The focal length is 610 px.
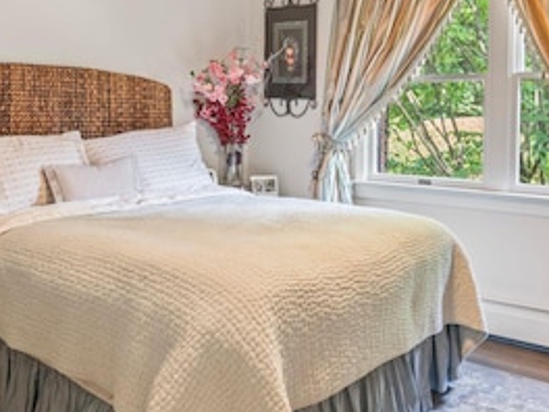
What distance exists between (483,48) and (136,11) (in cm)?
218

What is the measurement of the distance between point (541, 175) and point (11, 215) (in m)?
2.60

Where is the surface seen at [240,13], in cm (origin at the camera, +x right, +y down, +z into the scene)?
(-24, -142, 447)

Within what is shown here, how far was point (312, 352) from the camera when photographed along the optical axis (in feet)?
6.46

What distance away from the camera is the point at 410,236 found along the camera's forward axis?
2.41m

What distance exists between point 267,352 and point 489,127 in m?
2.18

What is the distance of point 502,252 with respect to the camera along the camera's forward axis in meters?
3.33

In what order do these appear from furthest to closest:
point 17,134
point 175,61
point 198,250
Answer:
point 175,61, point 17,134, point 198,250

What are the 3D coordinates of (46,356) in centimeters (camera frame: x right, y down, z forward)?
(-72, 48, 230)

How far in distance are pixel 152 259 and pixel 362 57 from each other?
2.17 meters

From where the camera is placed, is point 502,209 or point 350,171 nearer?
point 502,209

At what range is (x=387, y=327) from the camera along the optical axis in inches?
88.3

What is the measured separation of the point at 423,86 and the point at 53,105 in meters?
2.13

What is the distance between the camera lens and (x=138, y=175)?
335 cm

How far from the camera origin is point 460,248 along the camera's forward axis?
2.66 m

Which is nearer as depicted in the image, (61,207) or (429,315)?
(429,315)

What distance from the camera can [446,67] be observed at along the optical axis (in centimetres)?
353

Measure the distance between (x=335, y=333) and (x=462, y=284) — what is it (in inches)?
34.0

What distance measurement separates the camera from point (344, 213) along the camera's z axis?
2739 mm

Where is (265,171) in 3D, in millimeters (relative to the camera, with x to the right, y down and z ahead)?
(-45, -263, 4570)

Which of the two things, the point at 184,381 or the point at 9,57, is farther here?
the point at 9,57

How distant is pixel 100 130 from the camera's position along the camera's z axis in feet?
12.5

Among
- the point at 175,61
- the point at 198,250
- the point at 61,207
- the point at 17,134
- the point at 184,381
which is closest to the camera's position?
the point at 184,381
